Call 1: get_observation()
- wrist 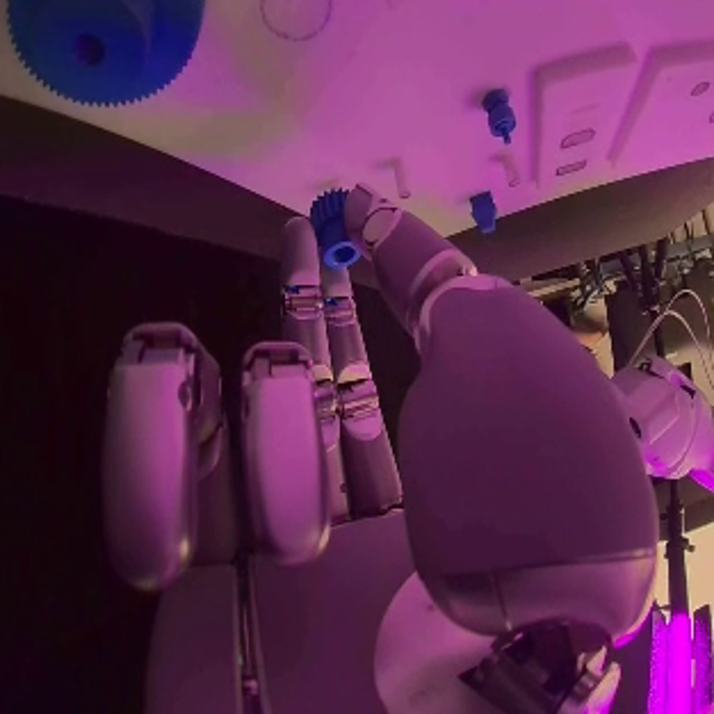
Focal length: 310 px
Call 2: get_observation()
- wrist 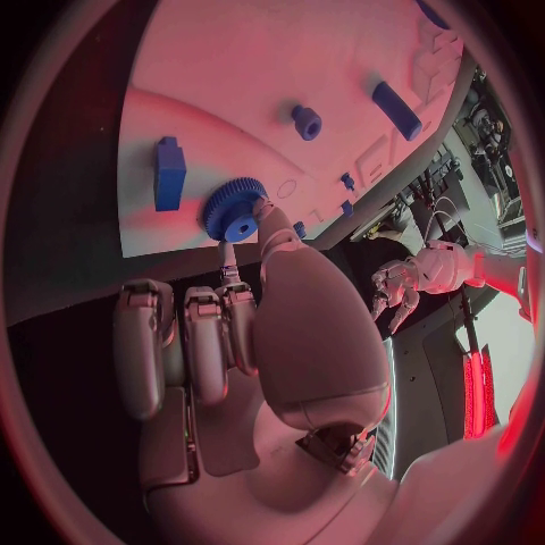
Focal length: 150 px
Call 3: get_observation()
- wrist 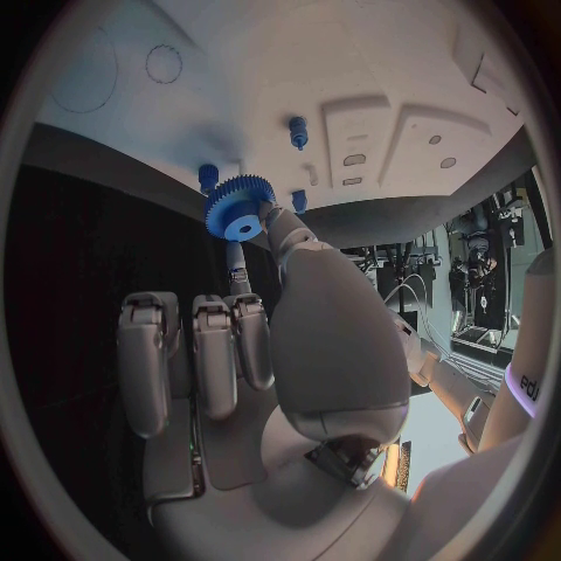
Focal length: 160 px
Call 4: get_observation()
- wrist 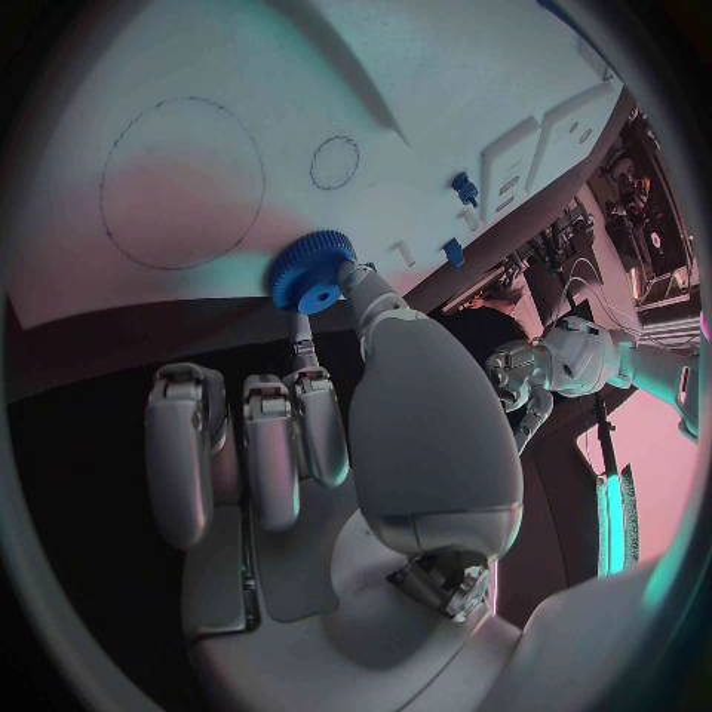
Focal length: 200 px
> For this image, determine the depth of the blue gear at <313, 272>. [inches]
around 4.6 in
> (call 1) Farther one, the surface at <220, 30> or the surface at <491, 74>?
the surface at <491, 74>
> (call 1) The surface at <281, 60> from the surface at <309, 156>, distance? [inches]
around 2.3 in
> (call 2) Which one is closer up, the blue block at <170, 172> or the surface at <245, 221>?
the blue block at <170, 172>
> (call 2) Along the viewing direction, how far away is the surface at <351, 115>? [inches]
around 3.4 in
